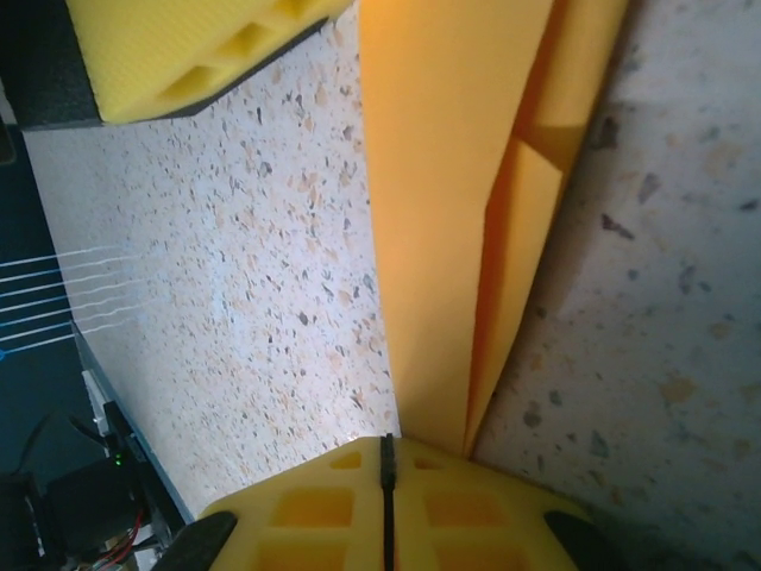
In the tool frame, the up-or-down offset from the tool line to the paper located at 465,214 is 0.054 metres up.
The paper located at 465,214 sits 0.062 metres from the camera.
